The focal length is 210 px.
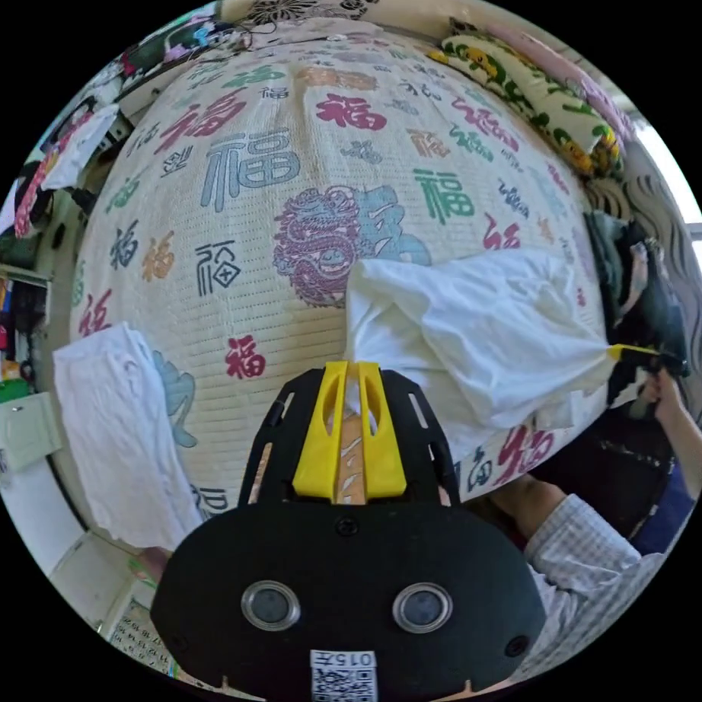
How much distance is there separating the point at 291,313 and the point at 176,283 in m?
0.141

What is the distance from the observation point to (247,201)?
193 mm

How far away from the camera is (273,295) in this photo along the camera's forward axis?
20.1cm

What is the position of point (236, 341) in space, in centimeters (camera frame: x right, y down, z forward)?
(-11.4, -1.0, 19.6)

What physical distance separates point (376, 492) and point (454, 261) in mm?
255

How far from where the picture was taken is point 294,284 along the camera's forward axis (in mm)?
204

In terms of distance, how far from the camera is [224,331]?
7.61 inches

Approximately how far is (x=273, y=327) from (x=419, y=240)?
188 millimetres

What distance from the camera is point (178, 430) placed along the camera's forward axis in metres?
0.189

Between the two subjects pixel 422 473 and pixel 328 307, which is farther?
pixel 328 307

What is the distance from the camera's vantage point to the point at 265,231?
0.198 meters

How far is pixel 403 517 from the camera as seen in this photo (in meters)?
0.046

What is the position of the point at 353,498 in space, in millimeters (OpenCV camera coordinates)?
(3, 174, 217)

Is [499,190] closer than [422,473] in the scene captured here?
No

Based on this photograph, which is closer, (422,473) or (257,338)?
(422,473)

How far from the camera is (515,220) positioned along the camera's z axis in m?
0.244

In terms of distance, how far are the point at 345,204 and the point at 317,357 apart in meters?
0.173

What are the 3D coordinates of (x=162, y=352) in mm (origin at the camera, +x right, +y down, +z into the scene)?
(-211, -1, 184)

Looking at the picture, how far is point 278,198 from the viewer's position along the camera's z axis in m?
0.199

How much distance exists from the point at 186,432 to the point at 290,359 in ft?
0.503

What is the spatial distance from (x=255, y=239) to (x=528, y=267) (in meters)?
0.369
